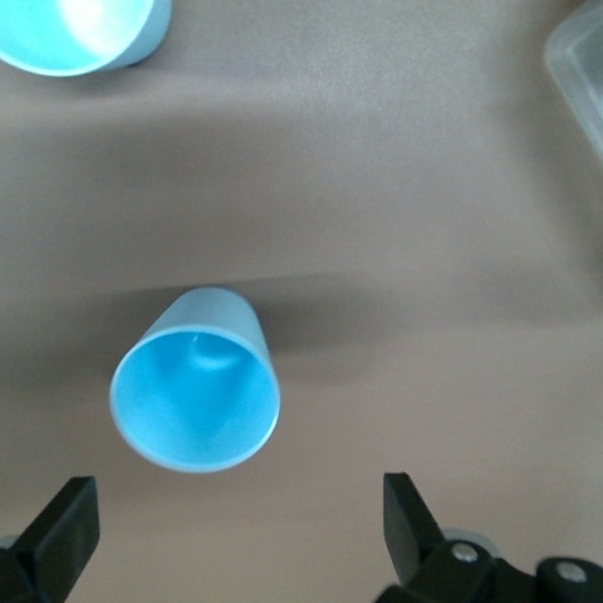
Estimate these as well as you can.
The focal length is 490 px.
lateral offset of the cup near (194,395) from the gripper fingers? The side-to-side move that centers the gripper on the cup near (194,395) is 3.4 centimeters left.
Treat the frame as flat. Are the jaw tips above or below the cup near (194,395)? In the frame, the jaw tips are below the cup near (194,395).
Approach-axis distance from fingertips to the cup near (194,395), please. To be level with the cup near (194,395), the gripper must still advance 11.6 centimeters.
